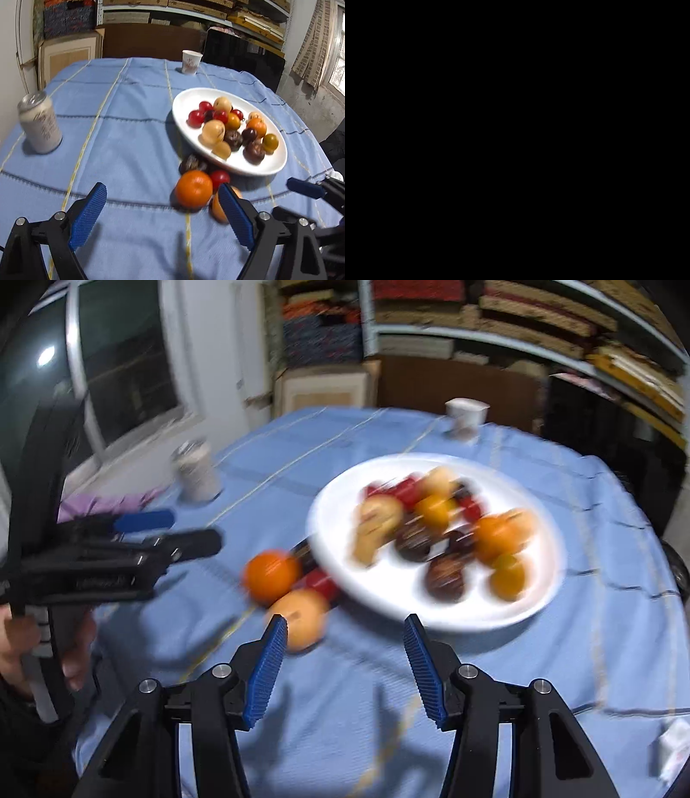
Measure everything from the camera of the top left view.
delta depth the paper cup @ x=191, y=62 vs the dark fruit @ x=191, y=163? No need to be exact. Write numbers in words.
Twenty-seven centimetres
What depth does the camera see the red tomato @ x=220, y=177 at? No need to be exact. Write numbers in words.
Twenty centimetres
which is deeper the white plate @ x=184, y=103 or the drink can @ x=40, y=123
The white plate
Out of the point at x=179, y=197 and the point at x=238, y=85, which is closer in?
The point at x=179, y=197
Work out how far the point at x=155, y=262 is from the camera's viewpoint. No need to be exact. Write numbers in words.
Thirteen centimetres
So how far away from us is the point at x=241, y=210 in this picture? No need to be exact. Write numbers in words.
Eight centimetres
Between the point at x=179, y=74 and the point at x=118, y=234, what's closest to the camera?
The point at x=118, y=234
